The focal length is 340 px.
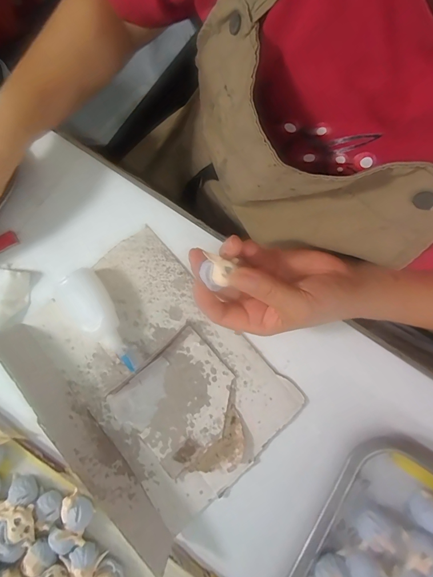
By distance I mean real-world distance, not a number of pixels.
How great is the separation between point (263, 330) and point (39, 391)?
199mm

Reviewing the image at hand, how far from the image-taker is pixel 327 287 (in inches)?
10.70

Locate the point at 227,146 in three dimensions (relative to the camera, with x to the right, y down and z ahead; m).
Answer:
(0.008, -0.120, 0.278)

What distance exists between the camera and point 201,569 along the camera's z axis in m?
0.33

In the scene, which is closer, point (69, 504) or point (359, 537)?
point (69, 504)

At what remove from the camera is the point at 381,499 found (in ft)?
1.12

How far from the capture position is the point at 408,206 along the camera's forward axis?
23.0 cm

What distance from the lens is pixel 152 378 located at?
33.3 cm

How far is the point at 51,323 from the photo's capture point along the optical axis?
332 millimetres

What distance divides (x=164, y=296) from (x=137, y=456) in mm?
146

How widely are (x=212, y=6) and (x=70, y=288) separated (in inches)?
10.12

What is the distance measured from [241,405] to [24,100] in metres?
0.34

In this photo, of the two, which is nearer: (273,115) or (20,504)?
(273,115)

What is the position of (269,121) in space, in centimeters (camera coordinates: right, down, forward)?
(3.9, -12.6, 25.0)

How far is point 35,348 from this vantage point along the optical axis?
1.058 ft

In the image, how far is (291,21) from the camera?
0.20m

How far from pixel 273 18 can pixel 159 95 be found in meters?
0.46

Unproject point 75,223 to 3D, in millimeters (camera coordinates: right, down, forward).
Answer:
(-151, -70, 348)

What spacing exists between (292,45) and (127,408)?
0.32 metres

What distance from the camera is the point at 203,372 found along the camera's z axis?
0.34 meters

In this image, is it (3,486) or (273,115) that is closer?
(273,115)
